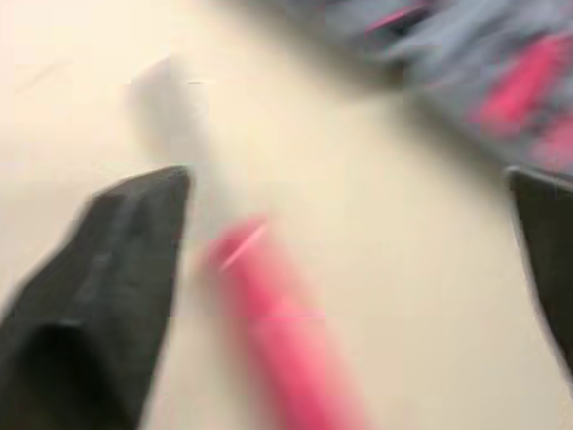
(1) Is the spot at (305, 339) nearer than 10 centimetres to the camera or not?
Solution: no
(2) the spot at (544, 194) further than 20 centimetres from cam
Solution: no
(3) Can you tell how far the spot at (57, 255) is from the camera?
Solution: Its depth is about 6.5 centimetres.
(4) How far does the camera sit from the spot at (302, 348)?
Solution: Roughly 16.3 centimetres.
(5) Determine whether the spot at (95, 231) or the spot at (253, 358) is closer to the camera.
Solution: The spot at (95, 231) is closer to the camera.
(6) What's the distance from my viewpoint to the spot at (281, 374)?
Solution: Estimated at 15.5 centimetres.
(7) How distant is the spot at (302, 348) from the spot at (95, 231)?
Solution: Best guess: 11.0 centimetres.
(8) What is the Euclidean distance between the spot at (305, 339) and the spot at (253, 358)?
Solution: Roughly 2.3 centimetres.
